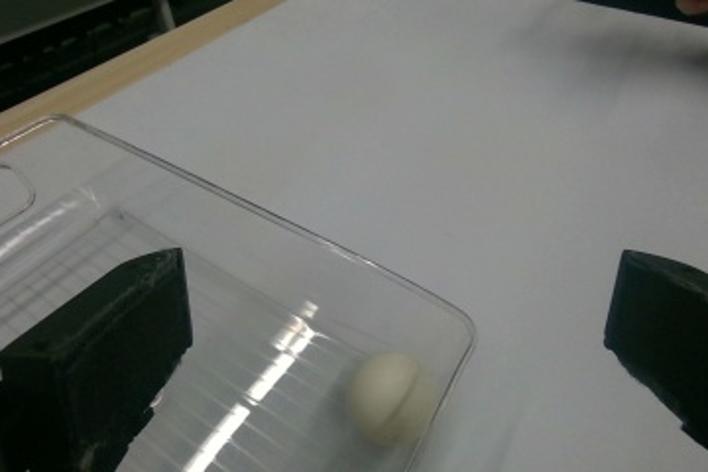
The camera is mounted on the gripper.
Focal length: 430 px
Does the white ball fit in 20 mm of space side to side? Yes or no?
=> no
